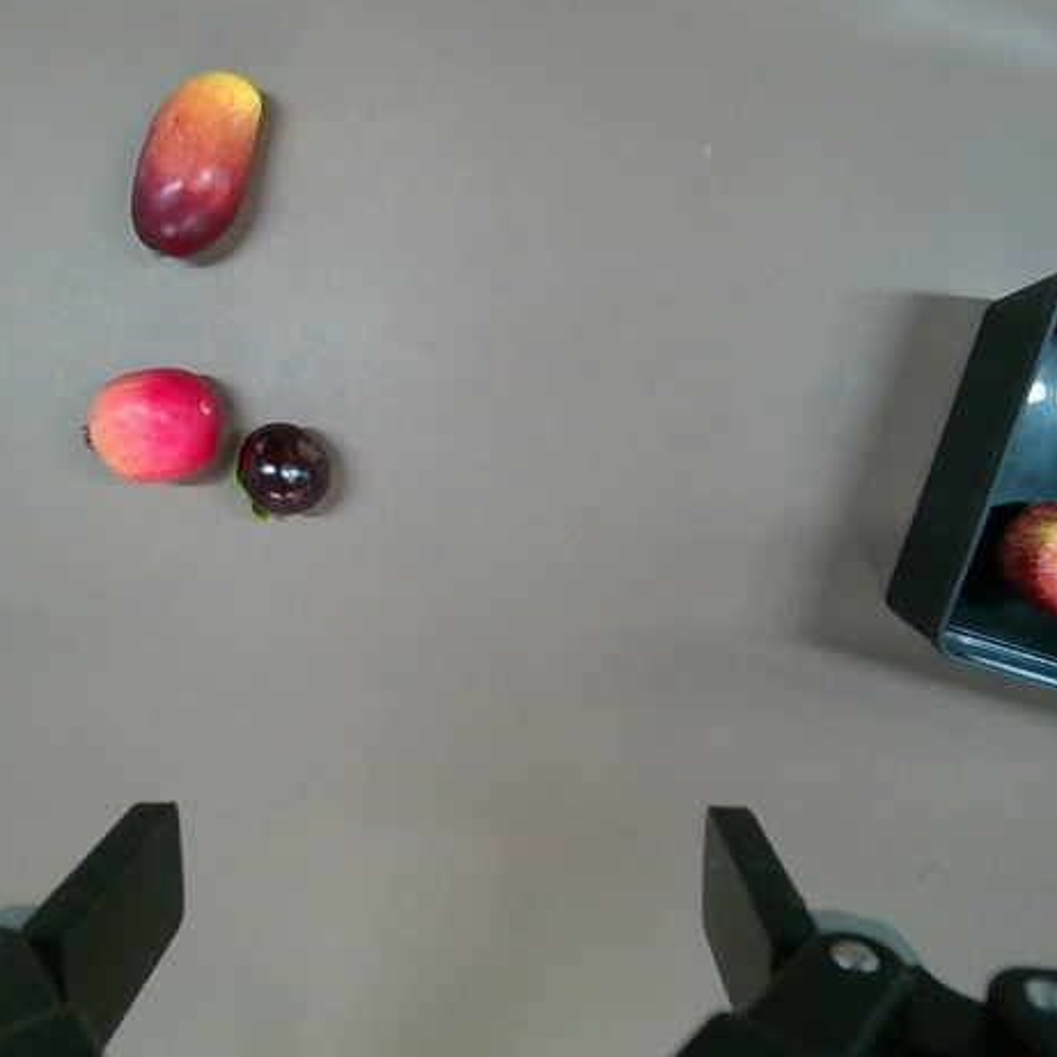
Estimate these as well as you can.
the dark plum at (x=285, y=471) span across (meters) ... 0.060
